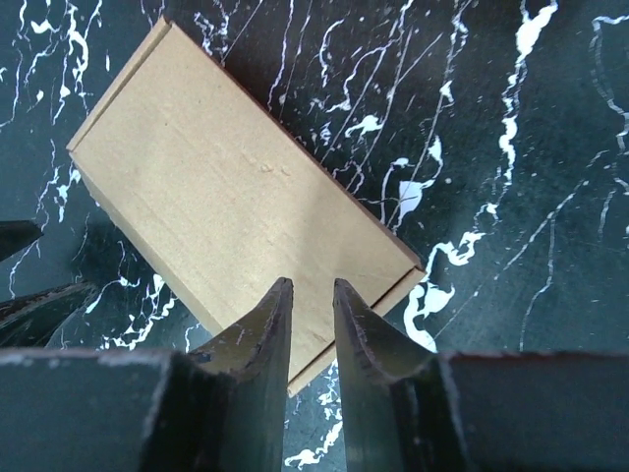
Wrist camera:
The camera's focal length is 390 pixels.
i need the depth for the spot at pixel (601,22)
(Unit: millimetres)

200 millimetres

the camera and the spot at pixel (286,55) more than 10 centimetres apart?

Yes

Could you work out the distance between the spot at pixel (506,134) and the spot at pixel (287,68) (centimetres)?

13.4 centimetres

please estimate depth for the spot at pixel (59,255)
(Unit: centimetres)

27.5 centimetres

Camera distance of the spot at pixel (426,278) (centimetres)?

22.3 centimetres

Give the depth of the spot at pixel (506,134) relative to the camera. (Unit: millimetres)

211 millimetres

